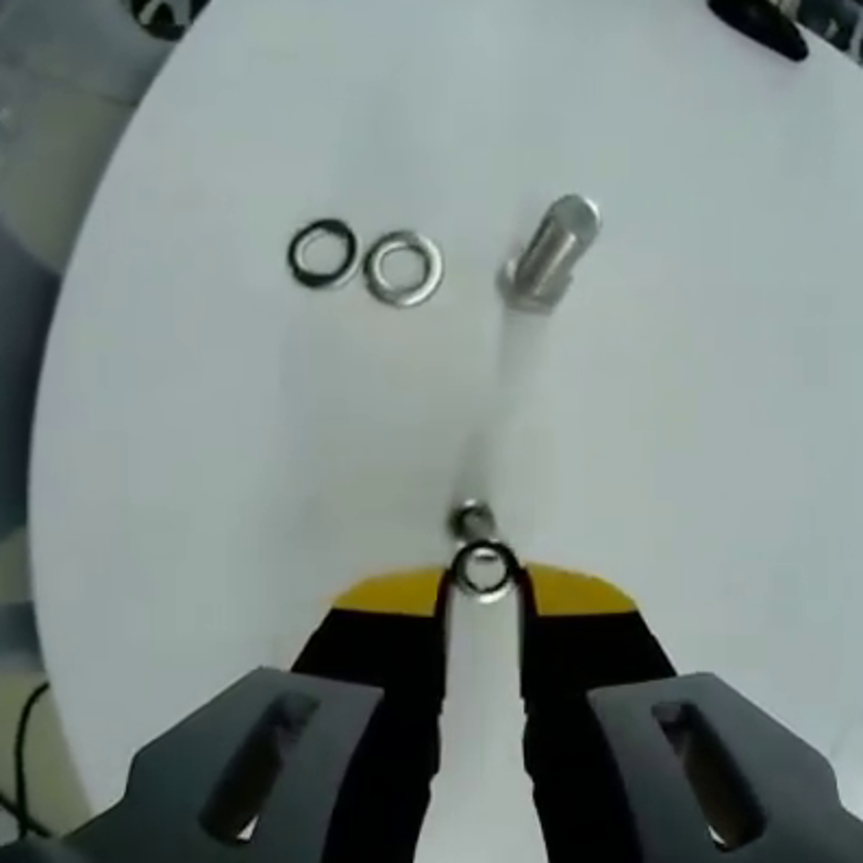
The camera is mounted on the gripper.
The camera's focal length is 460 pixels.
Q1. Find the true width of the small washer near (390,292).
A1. 3.4 centimetres

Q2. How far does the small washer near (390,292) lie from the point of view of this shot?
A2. 20.0 centimetres

